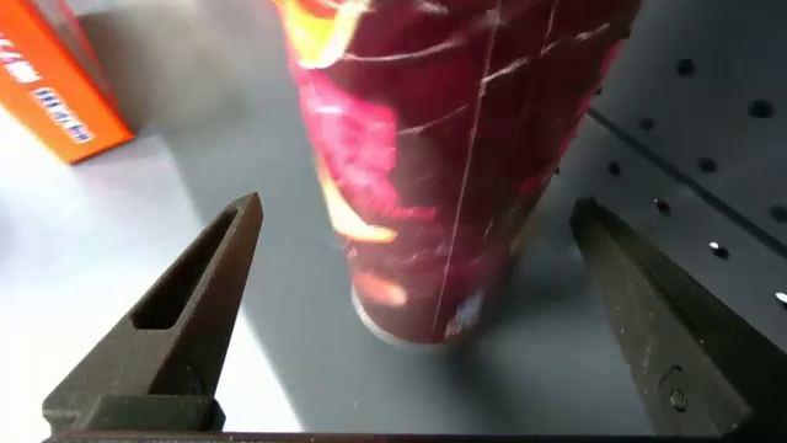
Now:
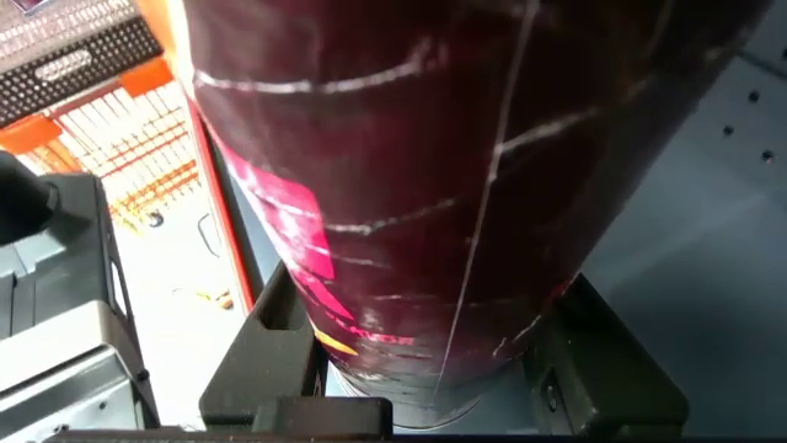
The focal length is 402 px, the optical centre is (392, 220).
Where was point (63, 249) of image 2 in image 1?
out of view
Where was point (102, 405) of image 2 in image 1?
out of view
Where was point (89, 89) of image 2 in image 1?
out of view
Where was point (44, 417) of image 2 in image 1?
out of view
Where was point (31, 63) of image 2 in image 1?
out of view
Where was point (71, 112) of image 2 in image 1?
out of view
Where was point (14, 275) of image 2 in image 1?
out of view
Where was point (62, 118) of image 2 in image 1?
out of view
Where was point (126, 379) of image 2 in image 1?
out of view
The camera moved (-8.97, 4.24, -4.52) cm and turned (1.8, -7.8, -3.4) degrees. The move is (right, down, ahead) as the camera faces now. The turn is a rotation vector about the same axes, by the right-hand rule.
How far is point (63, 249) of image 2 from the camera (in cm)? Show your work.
In image 1: out of view, so can't triangulate
Estimated depth ≈ 41.8 cm
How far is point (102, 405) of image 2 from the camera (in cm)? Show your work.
In image 1: out of view, so can't triangulate
Estimated depth ≈ 35.2 cm
